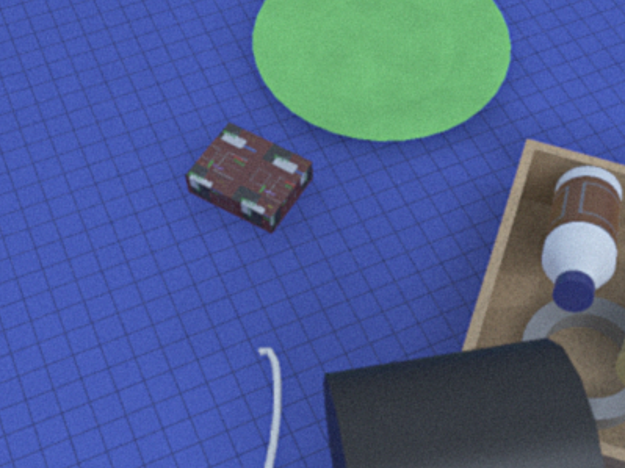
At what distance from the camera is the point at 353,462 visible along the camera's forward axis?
0.370 metres

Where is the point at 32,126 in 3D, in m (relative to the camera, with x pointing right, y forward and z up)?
(-0.265, 0.934, 0.102)

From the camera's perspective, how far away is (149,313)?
0.823 meters

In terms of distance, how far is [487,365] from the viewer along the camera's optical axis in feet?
1.312

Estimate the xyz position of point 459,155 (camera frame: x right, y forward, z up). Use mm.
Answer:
(139, 910, 74)

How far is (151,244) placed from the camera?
86.0cm

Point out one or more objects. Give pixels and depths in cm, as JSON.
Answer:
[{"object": "bottle", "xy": [581, 235], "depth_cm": 71.4}]

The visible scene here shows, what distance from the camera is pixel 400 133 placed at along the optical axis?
0.904m

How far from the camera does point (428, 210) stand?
0.876 m

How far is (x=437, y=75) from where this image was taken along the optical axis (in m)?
0.958

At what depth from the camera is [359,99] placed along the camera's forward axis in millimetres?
943
